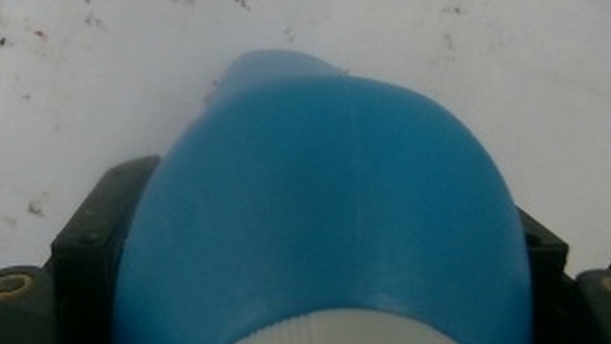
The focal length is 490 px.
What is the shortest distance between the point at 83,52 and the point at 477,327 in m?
0.19

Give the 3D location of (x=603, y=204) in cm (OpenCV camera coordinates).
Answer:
(13.3, 1.5, 24.0)

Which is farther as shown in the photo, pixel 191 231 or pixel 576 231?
pixel 576 231

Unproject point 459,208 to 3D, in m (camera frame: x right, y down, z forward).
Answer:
(0.022, 0.005, 0.076)

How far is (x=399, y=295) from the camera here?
0.215ft

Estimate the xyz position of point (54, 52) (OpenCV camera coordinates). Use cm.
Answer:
(-10.7, -5.1, 19.5)

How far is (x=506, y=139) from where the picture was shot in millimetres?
228

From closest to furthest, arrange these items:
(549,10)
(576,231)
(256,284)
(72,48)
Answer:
1. (256,284)
2. (72,48)
3. (549,10)
4. (576,231)

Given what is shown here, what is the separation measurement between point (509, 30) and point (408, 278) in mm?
182

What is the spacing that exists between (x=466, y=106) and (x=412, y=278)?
17.0cm

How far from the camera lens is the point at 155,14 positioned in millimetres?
197

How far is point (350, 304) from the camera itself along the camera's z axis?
2.48 inches

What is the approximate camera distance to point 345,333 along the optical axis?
58 millimetres

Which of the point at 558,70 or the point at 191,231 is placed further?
the point at 558,70

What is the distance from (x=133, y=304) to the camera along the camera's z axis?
71 millimetres

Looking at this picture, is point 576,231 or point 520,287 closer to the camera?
point 520,287

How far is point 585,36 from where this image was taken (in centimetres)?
22.2

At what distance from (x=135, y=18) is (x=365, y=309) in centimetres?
17.5

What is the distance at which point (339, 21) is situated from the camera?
208 mm

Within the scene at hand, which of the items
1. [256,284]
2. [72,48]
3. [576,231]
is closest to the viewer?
[256,284]

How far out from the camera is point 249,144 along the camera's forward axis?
7.3cm

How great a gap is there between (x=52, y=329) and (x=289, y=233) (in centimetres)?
3.4

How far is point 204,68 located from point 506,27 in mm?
129
